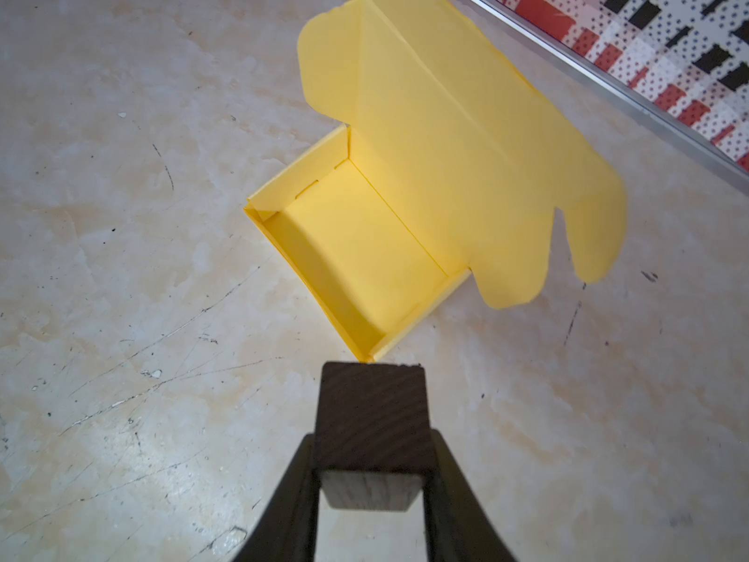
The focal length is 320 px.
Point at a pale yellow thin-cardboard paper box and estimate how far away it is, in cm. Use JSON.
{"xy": [422, 197], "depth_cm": 23.2}
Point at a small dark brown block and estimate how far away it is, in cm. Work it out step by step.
Location: (375, 457)
Endpoints: (315, 434), (432, 439)
Size in the image = √((432 - 315)² + (439 - 434)²) = 117 px
Actual size ≈ 2.8 cm
Depth = focal length · actual size / size in the image = 320 · 2.8 / 117 = 7.7 cm
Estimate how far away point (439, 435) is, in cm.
8.8
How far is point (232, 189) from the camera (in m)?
0.284
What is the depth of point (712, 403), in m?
0.278
